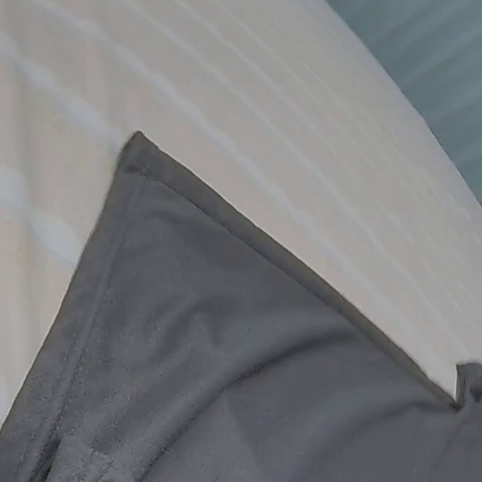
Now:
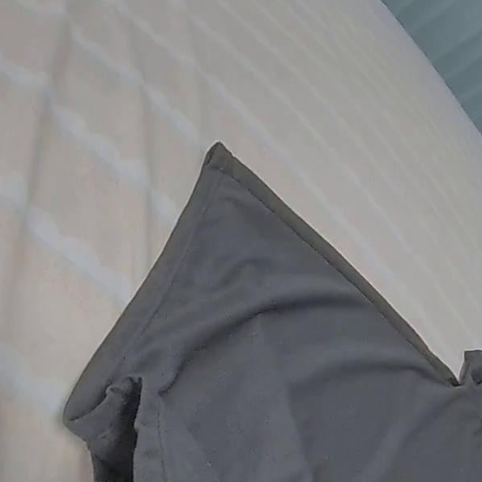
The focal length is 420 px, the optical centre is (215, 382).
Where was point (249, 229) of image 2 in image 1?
[195, 257]
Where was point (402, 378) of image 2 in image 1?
[405, 421]
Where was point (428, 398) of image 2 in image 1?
[435, 435]
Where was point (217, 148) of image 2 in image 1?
[136, 141]
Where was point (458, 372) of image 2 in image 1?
[455, 392]
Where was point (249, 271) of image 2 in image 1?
[201, 324]
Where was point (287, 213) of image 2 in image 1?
[245, 225]
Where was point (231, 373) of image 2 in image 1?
out of view
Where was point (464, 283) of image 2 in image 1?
[442, 283]
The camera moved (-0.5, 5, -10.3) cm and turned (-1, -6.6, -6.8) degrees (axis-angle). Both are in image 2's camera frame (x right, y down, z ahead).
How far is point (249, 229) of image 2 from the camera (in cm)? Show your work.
Match in image 1: (195, 257)
Lens distortion: too large to triangulate
Depth ≈ 30.7 cm
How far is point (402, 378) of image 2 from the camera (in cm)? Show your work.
Match in image 1: (405, 421)
Lens distortion: too large to triangulate
Depth ≈ 39.8 cm
